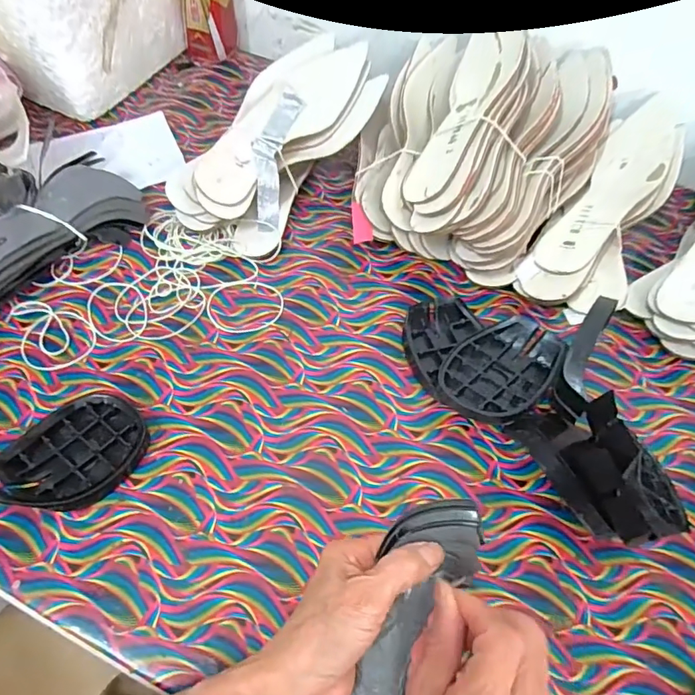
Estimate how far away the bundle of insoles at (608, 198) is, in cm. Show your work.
Edge pixels: (671, 101), (540, 302)
Actual size ≈ 25.8 cm
Apparent size = √((671 - 540)² + (302 - 101)²) = 240 px
Focal length ≈ 480 px
Distance from the camera = focal length × actual size / apparent size = 480 × 25.8 / 240 = 51.6 cm
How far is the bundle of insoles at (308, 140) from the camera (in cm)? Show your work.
Edge pixels: (366, 42), (205, 231)
Actual size ≈ 28.6 cm
Apparent size = √((366 - 205)² + (231 - 42)²) = 248 px
Distance from the camera = focal length × actual size / apparent size = 480 × 28.6 / 248 = 55.4 cm
